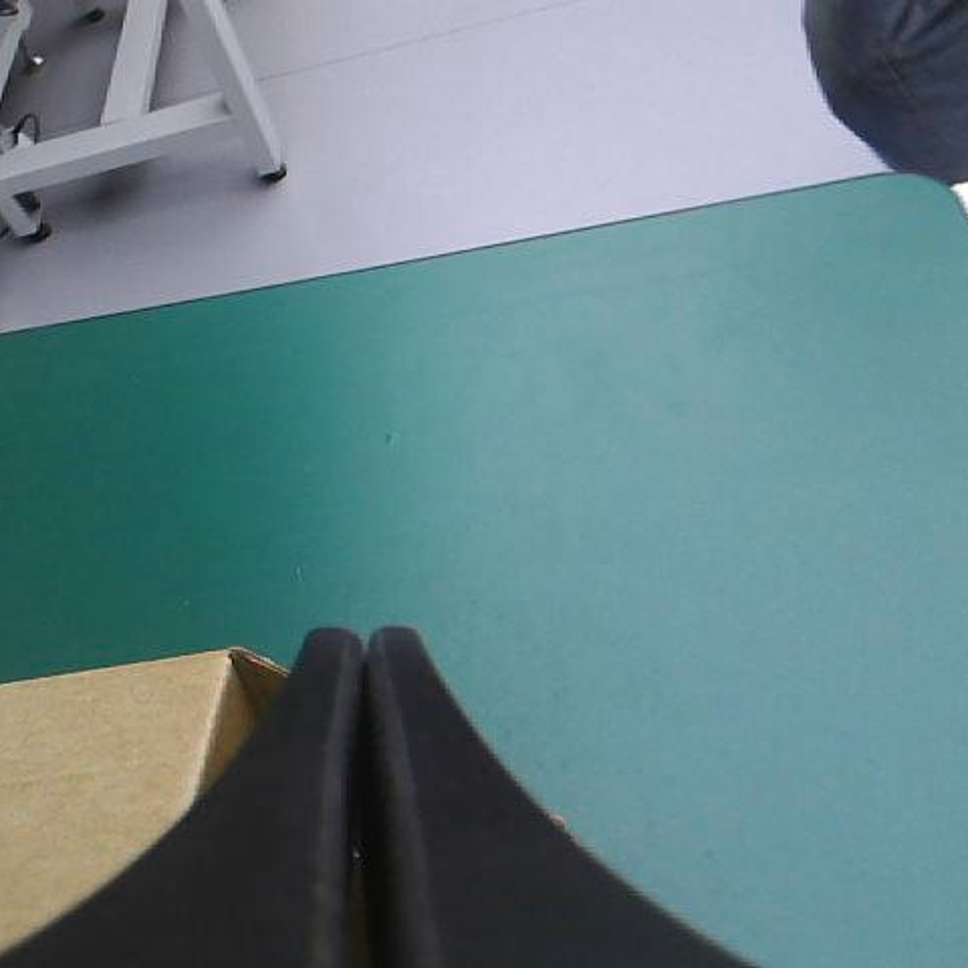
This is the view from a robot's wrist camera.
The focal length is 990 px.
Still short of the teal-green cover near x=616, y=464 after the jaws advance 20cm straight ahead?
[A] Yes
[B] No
[A]
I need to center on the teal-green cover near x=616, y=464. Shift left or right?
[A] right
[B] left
[A]
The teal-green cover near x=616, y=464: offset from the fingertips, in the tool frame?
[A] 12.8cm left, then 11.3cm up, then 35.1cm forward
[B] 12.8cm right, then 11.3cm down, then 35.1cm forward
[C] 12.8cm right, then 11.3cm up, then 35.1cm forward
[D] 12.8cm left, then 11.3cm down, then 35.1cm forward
[B]
